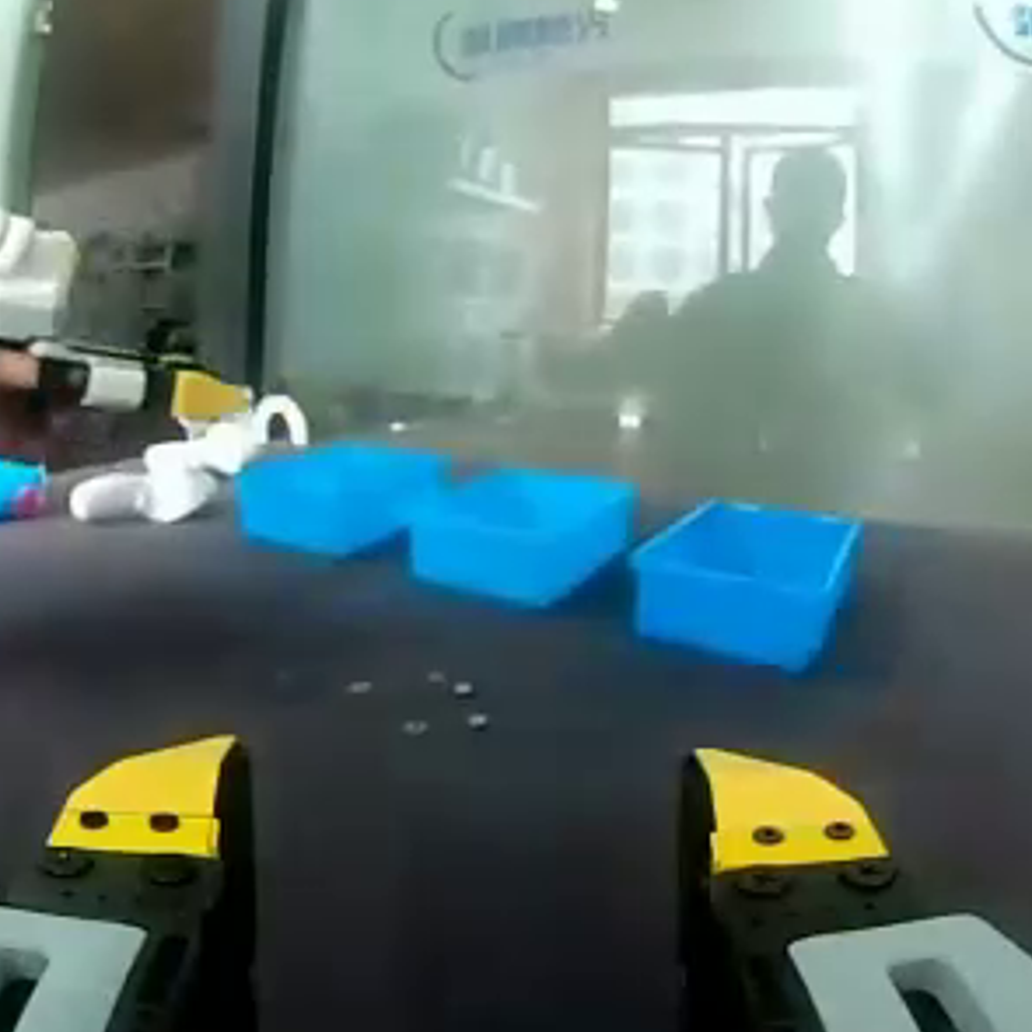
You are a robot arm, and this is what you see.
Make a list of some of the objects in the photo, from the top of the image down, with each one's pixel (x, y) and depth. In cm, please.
- blue plastic bin: [327, 498]; 53.8 cm
- blue plastic bin: [519, 536]; 46.3 cm
- blue plastic bin: [767, 585]; 37.2 cm

